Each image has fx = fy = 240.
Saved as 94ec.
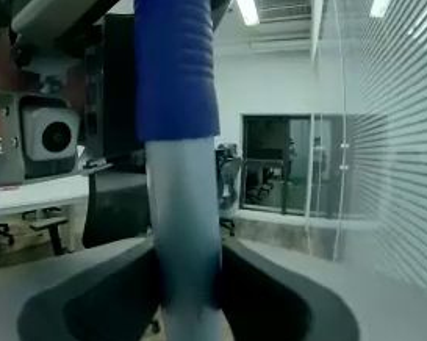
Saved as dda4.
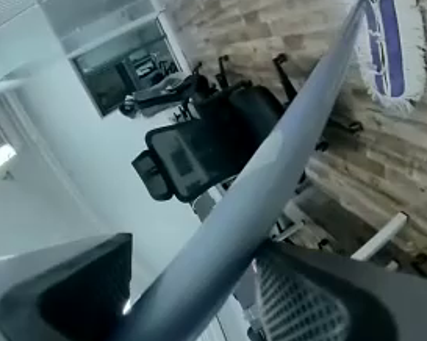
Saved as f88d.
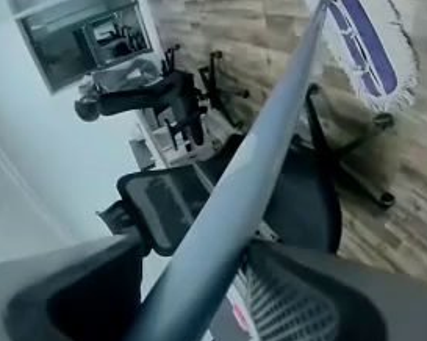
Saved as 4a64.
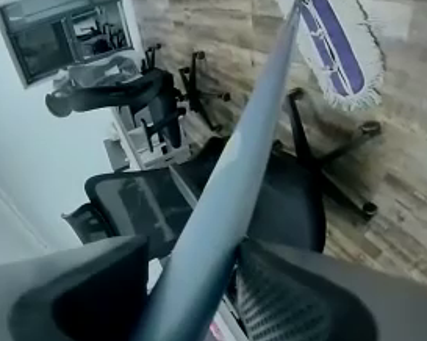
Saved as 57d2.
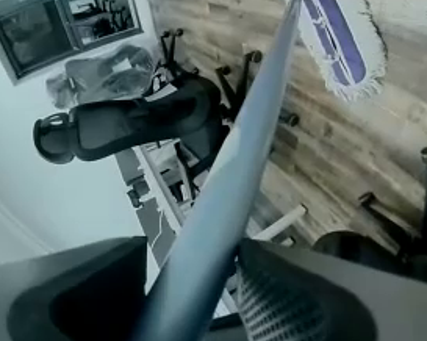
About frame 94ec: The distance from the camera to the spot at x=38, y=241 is 2.33 m.
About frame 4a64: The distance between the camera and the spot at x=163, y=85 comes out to 1.58 m.
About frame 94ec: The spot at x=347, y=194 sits 1.22 m from the camera.
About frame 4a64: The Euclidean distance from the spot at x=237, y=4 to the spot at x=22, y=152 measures 3.66 m.
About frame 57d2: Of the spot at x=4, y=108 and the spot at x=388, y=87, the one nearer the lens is the spot at x=388, y=87.
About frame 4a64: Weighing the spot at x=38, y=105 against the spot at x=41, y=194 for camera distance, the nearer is the spot at x=38, y=105.
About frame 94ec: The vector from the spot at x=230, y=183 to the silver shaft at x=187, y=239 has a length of 3.33 m.
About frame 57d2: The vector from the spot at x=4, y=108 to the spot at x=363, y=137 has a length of 3.40 m.
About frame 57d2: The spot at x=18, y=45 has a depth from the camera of 2.02 m.
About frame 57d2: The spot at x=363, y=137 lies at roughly 0.95 m from the camera.
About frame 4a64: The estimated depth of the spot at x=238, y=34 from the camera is 1.28 m.
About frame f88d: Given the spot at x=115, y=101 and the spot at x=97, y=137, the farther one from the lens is the spot at x=97, y=137.
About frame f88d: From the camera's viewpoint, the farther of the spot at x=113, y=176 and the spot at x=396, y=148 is the spot at x=113, y=176.
